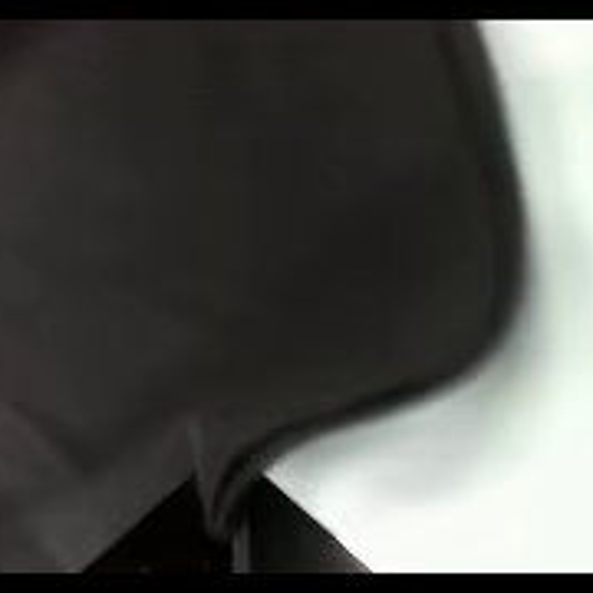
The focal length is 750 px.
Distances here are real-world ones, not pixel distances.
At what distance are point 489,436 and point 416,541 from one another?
46 mm

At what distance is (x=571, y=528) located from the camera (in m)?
0.186

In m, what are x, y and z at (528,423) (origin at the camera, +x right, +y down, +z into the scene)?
(0.054, 0.030, 0.183)

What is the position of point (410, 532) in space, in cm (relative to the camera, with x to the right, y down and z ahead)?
(3.3, 6.8, 21.8)

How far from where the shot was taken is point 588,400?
0.172m

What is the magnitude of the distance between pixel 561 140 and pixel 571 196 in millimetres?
11

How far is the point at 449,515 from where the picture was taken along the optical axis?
20.8 cm

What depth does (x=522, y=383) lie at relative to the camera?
0.180m

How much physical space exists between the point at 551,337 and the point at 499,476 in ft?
0.141

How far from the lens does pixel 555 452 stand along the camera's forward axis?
18.2 cm

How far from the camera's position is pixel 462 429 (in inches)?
7.70

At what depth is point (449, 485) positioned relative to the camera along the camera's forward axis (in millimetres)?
205

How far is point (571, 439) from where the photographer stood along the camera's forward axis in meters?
0.178

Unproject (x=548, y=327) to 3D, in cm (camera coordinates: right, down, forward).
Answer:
(5.5, 0.7, 17.1)

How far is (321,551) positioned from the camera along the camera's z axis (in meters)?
0.138

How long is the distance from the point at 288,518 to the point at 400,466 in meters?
0.065
